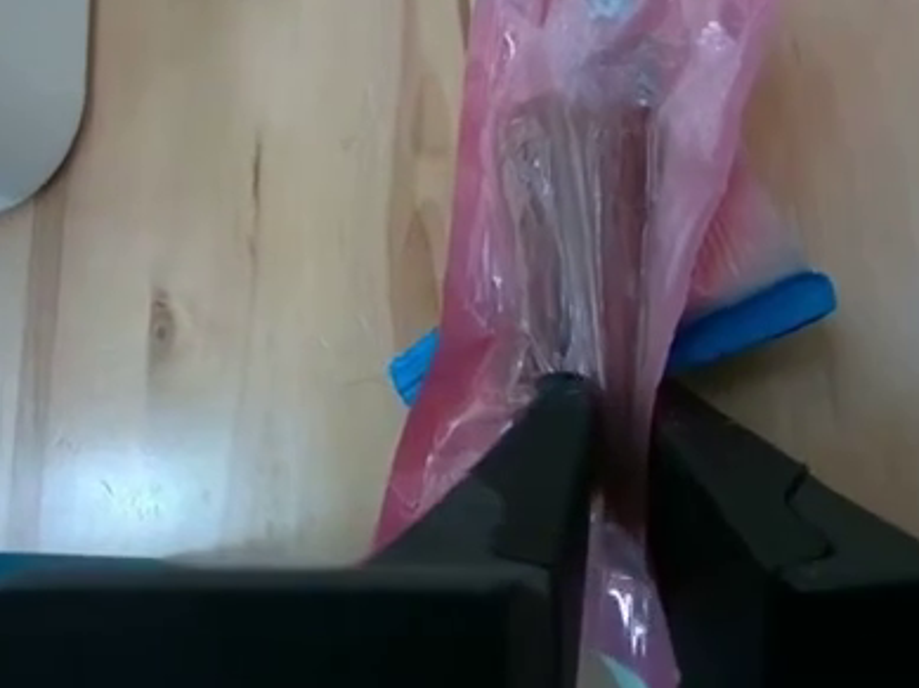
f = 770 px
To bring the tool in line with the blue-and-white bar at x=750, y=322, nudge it right.
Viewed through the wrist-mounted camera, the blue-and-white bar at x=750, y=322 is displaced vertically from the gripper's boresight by 0.013 m up.
